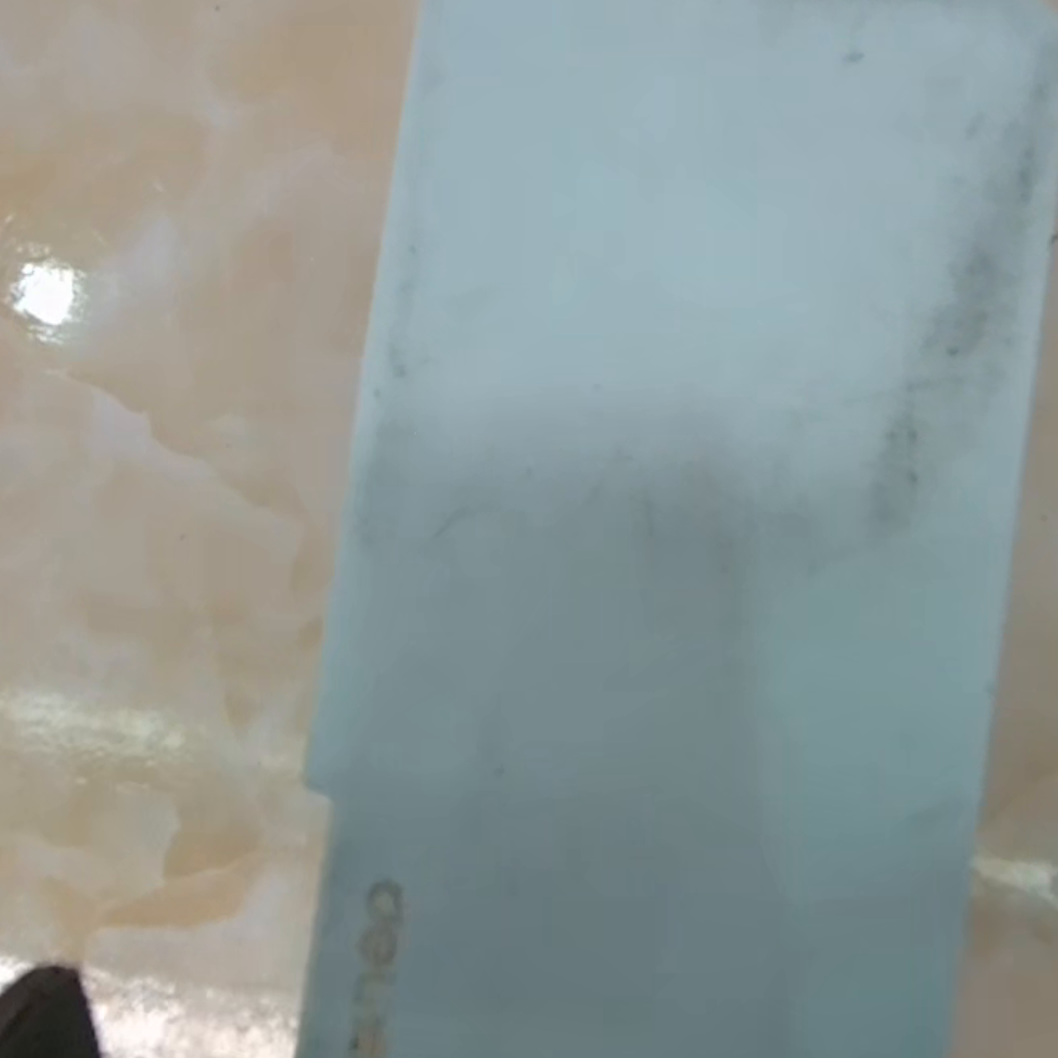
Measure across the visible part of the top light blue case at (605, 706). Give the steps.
Physical size: about 6.3 cm
Opposite edges: (320, 670), (986, 754)
Size in the image = sqrt((986 - 320)^2 + (754 - 670)^2) = 671 px
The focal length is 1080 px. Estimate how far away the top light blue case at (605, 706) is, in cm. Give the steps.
Distance from the camera = focal length * physical size / size in the image = 1080 * 6.3 / 671 = 10.1 cm
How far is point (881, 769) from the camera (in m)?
0.099
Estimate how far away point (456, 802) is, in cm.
10.1
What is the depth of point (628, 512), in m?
0.102
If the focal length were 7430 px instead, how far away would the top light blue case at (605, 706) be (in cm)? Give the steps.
Distance from the camera = focal length * physical size / size in the image = 7430 * 6.3 / 671 = 69.8 cm
